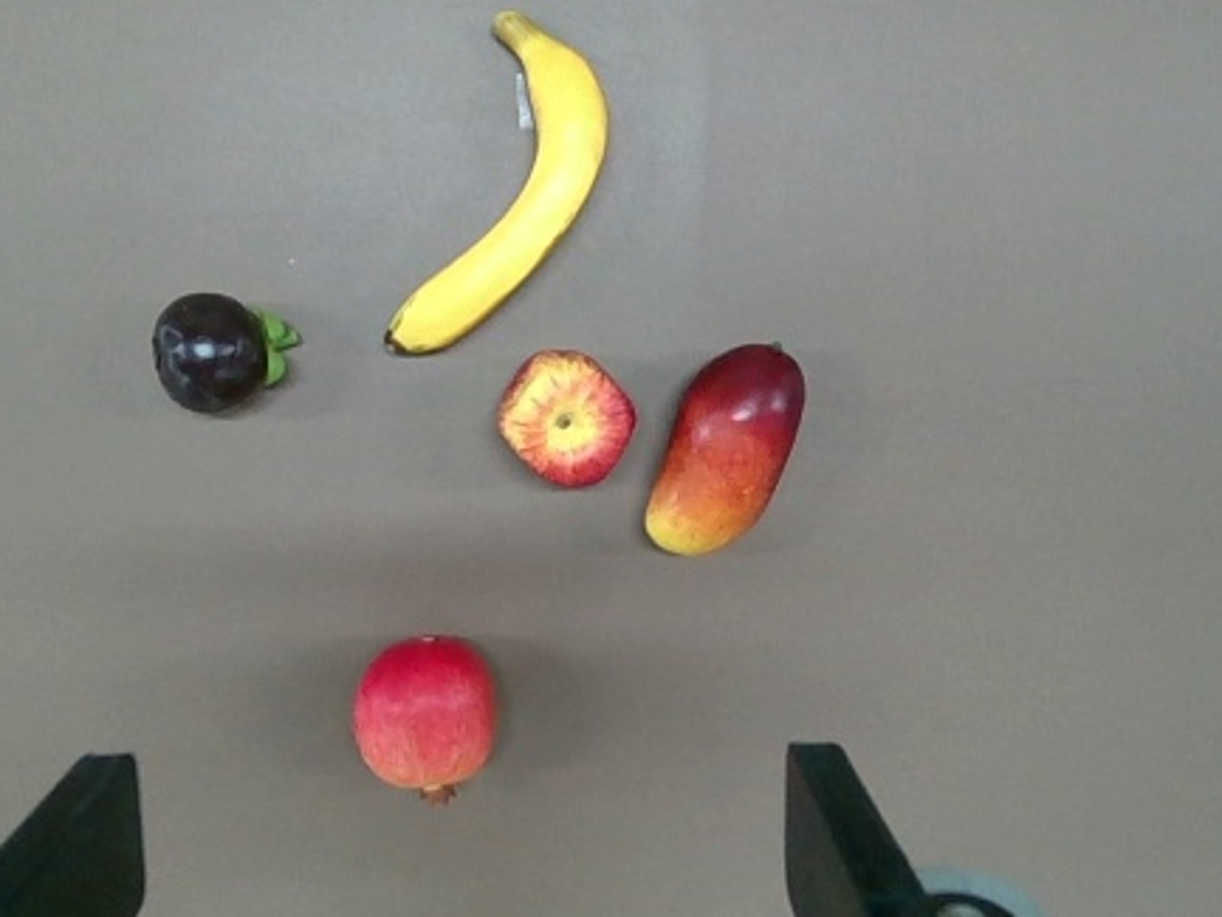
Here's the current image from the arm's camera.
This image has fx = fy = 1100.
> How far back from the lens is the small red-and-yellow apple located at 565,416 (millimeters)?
553 mm.
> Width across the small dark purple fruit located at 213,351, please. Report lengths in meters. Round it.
0.07 m.
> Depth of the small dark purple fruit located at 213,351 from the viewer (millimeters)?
556 mm.
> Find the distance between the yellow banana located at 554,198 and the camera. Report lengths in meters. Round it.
0.57 m.
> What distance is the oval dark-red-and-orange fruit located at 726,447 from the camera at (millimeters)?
565 mm.
